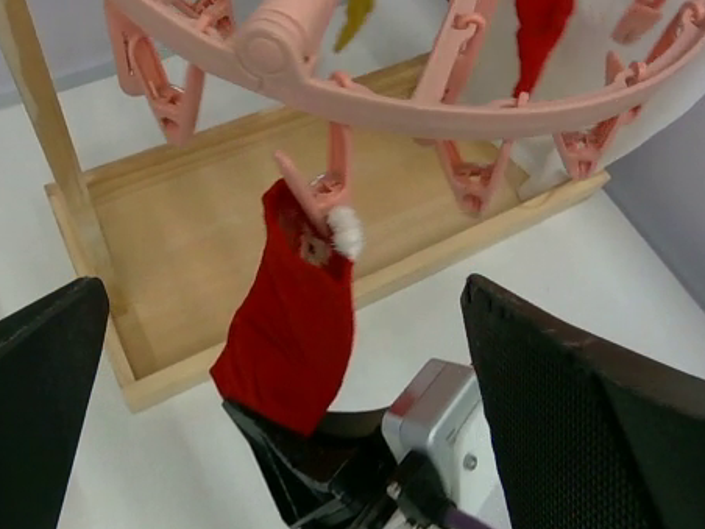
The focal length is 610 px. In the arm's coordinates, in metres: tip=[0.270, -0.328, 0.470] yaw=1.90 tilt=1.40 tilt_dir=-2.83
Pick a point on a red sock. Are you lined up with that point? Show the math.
Red sock: at (283, 364)
Going straight down, the gripper lands at: (226, 492)
Gap right in the picture: about 0.020 m
Gap up in the picture: about 0.033 m
Picture right, in the arm's axes = (cos(yaw), sin(yaw)) = (cos(1.90), sin(1.90)) = (-0.323, 0.946)
Picture up, in the arm's axes = (-sin(yaw), cos(yaw)) = (-0.946, -0.323)
Move = gap right * picture right + gap up * picture up = 0.020 * (-0.323, 0.946) + 0.033 * (-0.946, -0.323) = (-0.038, 0.008) m
Target = tip + move = (0.270, -0.328) + (-0.038, 0.008) = (0.232, -0.320) m
Length of the move = sqrt((-0.038)^2 + 0.008^2) = 0.039 m
Lined up (within 0.02 m)? 0.039 >= 0.02, so no
